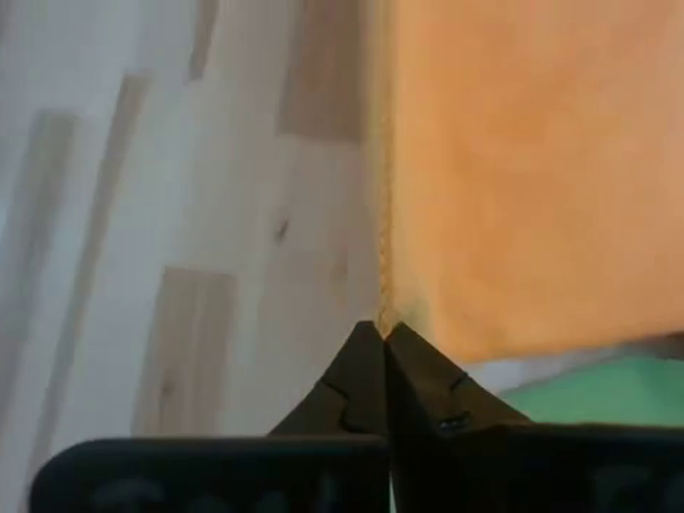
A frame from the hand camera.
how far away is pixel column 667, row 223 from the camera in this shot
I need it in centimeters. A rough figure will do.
about 21 cm

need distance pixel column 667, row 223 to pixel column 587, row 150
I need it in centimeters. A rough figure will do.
about 5 cm

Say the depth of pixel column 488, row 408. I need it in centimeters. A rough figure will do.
about 7 cm

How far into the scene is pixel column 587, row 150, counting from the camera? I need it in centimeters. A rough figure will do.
about 22 cm

